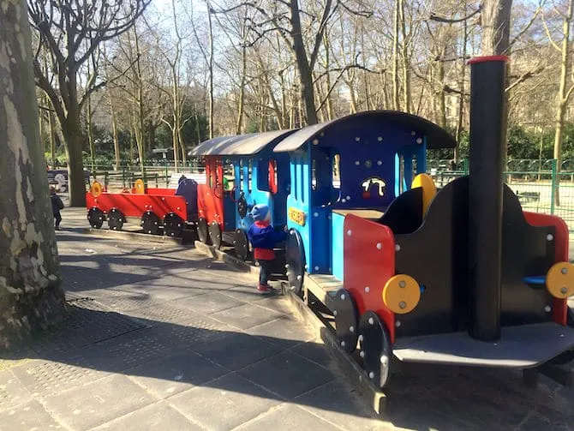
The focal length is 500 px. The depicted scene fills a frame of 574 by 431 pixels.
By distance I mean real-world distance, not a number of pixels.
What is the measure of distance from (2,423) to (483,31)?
24.9 feet

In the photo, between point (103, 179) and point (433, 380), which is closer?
point (433, 380)

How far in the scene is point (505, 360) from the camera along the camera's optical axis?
3.20 m

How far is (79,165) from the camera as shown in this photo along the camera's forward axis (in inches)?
722

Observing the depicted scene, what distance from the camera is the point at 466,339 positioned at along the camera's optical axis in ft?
11.7

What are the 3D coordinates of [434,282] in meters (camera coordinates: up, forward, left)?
(-0.48, 3.63, -1.07)

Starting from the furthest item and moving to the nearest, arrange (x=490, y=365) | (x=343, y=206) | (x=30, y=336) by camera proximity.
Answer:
1. (x=343, y=206)
2. (x=30, y=336)
3. (x=490, y=365)

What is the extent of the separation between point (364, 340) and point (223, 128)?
61499 millimetres

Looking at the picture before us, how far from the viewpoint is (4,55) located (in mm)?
4844

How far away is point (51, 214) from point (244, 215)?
3926 mm

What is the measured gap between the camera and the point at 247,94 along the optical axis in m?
46.0

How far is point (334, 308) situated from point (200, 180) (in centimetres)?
2018

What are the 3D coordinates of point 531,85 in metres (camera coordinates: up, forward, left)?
(7.90, 30.38, -14.83)

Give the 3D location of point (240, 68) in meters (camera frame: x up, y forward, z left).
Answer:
(10.27, 34.91, 3.25)

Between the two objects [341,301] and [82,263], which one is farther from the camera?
[82,263]

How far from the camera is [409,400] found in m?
3.78

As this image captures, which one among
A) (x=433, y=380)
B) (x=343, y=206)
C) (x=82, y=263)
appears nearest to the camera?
(x=433, y=380)

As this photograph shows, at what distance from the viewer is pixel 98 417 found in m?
3.65

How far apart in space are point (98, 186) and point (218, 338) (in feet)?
30.7

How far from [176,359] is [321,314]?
1.97 meters

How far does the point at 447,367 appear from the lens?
14.1ft

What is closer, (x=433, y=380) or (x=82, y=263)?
(x=433, y=380)

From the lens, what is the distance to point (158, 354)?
4844 mm
